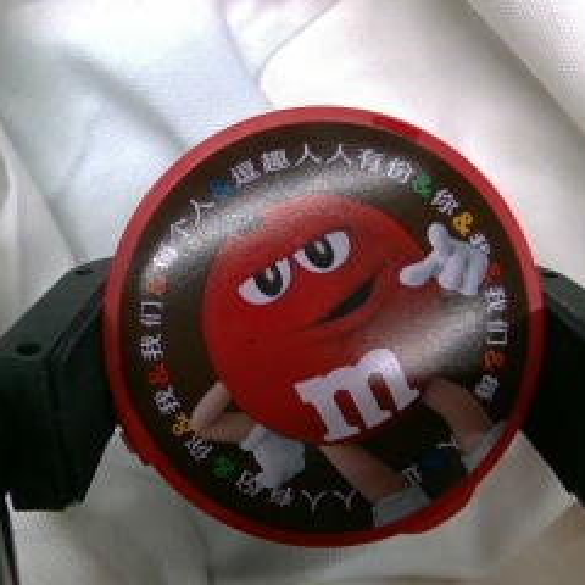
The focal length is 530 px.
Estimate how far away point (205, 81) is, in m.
0.150
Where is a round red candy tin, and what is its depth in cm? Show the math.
Location: (322, 298)
Endpoints: (321, 108), (321, 544)
Apparent span = 544 − 108 = 436 px
Physical span ≈ 5.6 cm
Depth = focal length × physical span / apparent span = 530 × 5.6 / 436 = 6.8 cm
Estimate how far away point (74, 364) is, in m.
0.070
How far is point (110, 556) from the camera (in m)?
0.095
